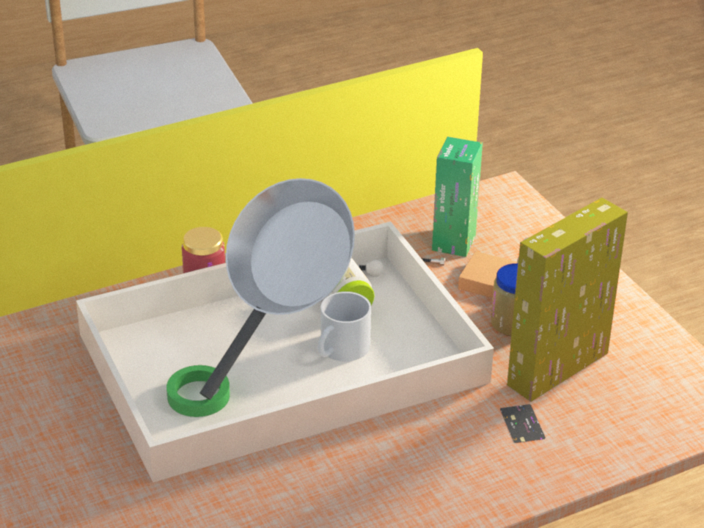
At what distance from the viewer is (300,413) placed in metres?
2.539

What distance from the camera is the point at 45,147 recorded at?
184.59 inches

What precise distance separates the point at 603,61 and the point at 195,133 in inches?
96.13

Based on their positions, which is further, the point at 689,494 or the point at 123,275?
the point at 689,494

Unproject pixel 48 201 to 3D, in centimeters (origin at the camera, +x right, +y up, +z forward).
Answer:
(-56.1, 11.6, 293.7)

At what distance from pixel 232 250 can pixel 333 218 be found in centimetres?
18.1

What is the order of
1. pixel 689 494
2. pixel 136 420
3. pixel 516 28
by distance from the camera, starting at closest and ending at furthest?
pixel 136 420, pixel 689 494, pixel 516 28

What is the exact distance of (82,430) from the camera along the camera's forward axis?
8.463 ft

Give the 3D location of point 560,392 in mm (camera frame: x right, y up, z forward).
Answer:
(351, -216, 2669)

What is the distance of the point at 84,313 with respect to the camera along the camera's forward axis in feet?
8.875

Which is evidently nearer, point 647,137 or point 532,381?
point 532,381

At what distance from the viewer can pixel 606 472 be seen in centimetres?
251.6

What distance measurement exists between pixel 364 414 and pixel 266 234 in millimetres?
361

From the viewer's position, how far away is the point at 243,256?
106.60 inches

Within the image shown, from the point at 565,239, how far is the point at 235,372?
608 millimetres

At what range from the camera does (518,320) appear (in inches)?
101.85

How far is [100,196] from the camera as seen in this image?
298.5 cm
